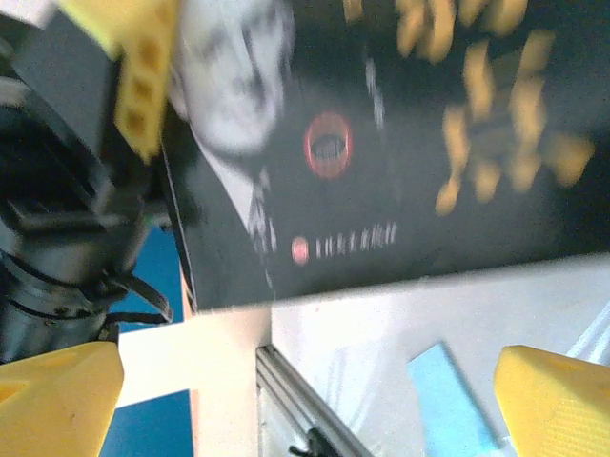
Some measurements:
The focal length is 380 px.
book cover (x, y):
(x=380, y=144)
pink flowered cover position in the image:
not in this picture
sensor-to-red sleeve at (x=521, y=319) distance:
not in view
